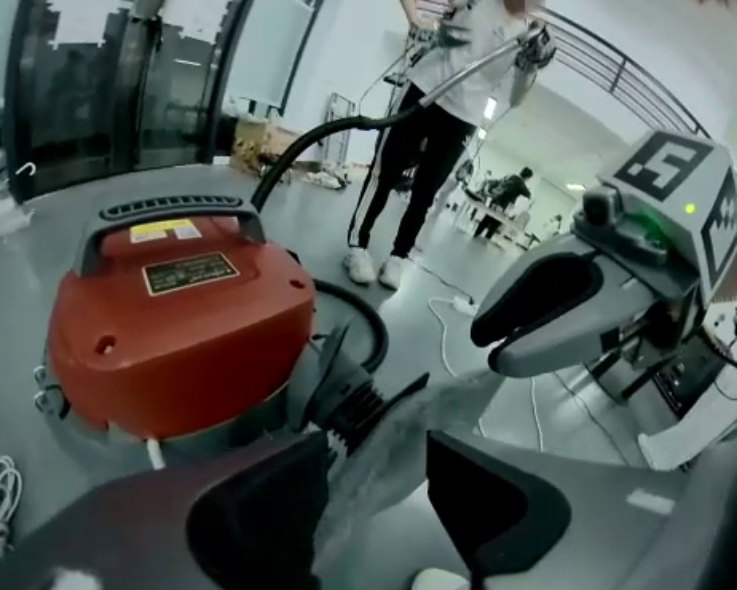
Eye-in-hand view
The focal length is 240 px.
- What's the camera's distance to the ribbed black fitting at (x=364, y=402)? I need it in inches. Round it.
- 7 in, roughly.
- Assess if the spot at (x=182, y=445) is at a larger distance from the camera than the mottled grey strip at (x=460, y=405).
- No
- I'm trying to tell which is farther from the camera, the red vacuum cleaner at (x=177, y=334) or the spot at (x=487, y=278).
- I'd go with the spot at (x=487, y=278).
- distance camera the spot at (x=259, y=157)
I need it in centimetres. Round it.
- Roughly 202 cm from the viewpoint.
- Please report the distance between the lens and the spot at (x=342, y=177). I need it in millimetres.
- About 3041 mm.
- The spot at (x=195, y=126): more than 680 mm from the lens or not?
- Yes
